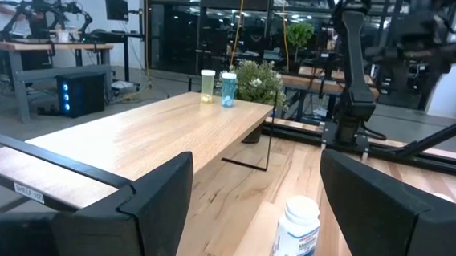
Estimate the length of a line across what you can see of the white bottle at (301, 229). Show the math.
Actual size ≈ 5.1 cm
Edge pixels: (278, 225), (318, 233)
Size in the image = √((318 - 278)² + (233 - 225)²) = 41 px
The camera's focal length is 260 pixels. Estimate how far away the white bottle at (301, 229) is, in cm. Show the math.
Distance = focal length · actual size / size in the image = 260 · 5.1 / 41 = 32.3 cm
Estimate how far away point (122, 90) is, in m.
3.569
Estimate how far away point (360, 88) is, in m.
0.661
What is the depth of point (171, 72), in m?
4.598
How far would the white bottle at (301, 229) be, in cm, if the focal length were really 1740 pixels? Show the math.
Distance = focal length · actual size / size in the image = 1740 · 5.1 / 41 = 216.4 cm
